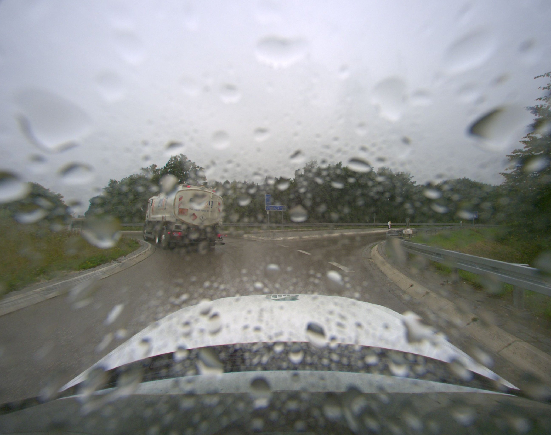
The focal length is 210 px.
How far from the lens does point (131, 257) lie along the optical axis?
713cm

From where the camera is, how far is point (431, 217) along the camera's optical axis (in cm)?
5188

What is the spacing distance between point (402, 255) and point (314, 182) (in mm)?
32875

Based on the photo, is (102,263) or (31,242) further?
(31,242)

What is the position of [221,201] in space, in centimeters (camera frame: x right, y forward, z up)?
(-289, 1029, 72)

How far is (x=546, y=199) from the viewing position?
6084 mm

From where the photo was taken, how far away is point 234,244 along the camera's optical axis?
10.2 meters

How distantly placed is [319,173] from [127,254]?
1412 inches

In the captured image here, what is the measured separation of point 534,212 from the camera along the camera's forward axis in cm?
690

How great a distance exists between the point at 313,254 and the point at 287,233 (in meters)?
9.47

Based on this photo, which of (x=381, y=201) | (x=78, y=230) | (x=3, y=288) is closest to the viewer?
(x=3, y=288)

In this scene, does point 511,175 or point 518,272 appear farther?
point 518,272

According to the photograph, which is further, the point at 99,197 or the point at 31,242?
the point at 99,197

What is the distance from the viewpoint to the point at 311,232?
18.4m

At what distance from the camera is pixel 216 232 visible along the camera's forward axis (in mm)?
10049

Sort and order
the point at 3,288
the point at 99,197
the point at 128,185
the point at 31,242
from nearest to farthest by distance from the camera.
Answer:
1. the point at 3,288
2. the point at 31,242
3. the point at 128,185
4. the point at 99,197

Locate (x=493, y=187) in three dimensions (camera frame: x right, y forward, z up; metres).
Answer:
(7.43, 7.14, 0.98)

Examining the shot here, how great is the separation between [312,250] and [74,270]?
818cm

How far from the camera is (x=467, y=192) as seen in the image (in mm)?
54771

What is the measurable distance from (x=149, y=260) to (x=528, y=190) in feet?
42.5

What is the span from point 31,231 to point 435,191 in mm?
62571

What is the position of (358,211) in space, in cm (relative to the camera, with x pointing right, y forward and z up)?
(1579, 4107, 85)

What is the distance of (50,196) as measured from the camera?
7556cm
